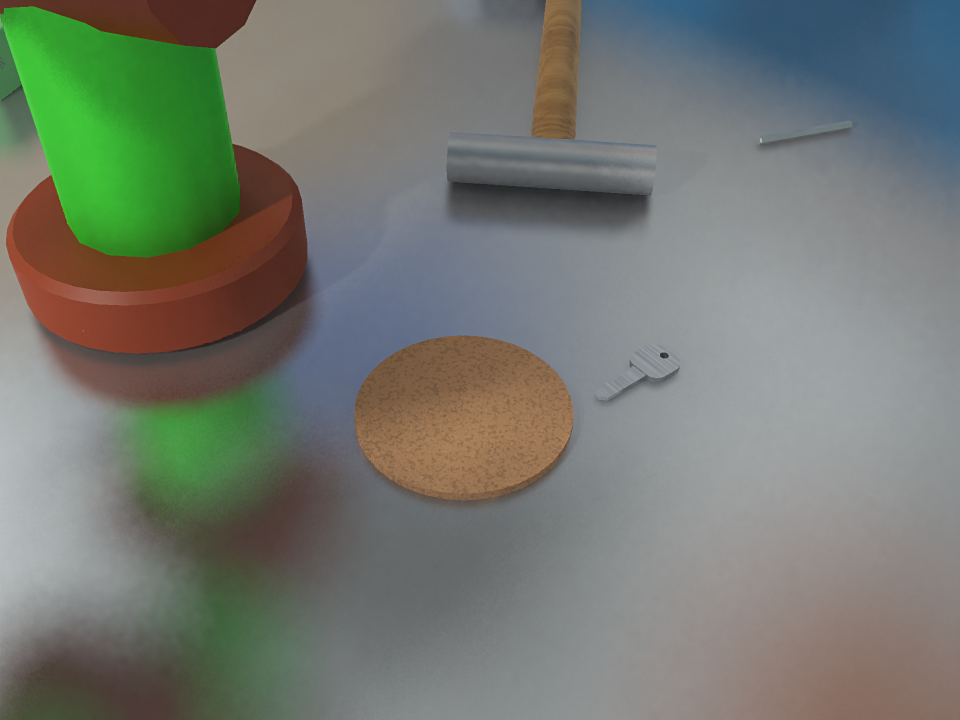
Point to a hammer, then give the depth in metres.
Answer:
[553,131], 0.524 metres

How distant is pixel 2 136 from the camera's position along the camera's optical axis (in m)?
0.559

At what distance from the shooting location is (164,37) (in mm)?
342

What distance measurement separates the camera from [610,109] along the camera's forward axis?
0.595 m

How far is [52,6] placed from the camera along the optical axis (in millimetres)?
341

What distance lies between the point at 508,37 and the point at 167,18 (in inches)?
14.64

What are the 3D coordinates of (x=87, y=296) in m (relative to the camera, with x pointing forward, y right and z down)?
(0.404, -0.164, -0.026)

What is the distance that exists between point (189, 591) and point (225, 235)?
0.547 ft

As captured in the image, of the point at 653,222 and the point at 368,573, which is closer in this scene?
the point at 368,573

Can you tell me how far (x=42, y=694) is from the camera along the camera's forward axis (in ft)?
1.016

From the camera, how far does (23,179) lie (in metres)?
0.526

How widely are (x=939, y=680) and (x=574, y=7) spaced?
483 millimetres

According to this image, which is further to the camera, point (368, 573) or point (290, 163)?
point (290, 163)

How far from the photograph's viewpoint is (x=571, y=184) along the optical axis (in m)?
0.517

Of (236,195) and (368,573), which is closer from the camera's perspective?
(368,573)

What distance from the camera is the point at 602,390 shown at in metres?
0.412

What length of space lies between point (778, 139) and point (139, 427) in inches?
15.39

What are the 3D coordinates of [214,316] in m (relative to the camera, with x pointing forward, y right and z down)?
(0.420, -0.115, -0.019)
